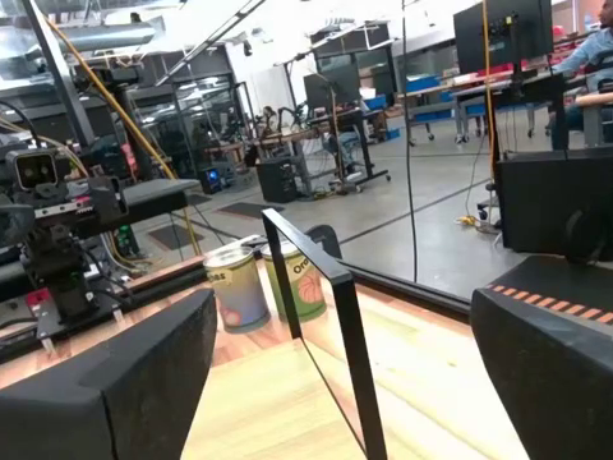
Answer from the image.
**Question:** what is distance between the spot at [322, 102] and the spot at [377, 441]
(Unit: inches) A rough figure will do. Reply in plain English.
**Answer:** My estimate is 161in.

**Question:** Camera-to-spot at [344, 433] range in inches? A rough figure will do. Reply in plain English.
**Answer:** Somewhere near 11in.

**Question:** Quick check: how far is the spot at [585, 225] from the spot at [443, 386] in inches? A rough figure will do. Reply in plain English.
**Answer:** ~80in

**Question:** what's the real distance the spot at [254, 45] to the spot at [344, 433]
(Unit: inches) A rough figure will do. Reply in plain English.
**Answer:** approx 200in

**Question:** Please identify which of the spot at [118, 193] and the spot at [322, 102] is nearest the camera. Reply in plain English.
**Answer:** The spot at [118, 193], by the look of it.

